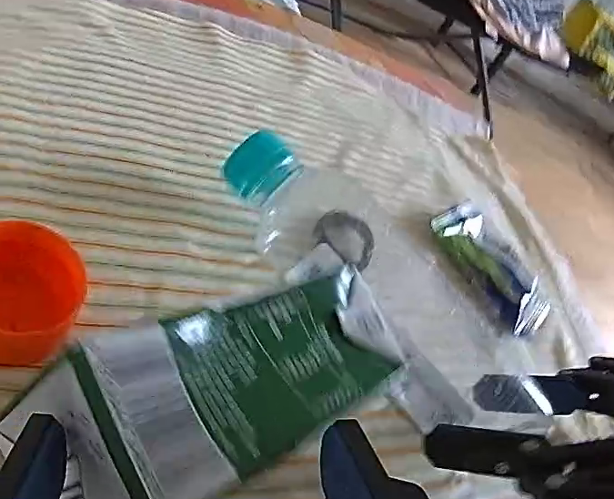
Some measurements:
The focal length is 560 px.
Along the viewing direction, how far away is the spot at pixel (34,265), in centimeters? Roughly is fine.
18 centimeters

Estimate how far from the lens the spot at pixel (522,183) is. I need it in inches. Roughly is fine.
59 inches

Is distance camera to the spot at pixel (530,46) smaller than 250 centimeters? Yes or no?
yes

